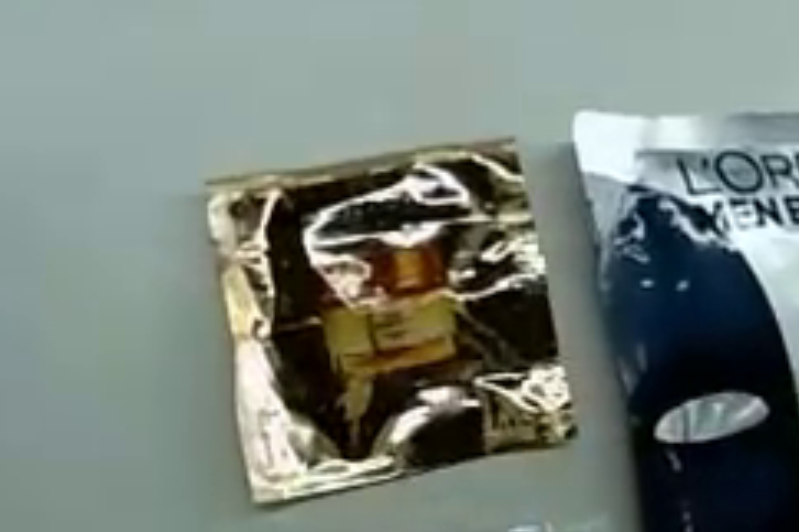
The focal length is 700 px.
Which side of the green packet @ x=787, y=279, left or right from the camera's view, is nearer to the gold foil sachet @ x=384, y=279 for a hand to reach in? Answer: left
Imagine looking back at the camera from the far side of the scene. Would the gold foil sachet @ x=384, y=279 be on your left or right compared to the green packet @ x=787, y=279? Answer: right
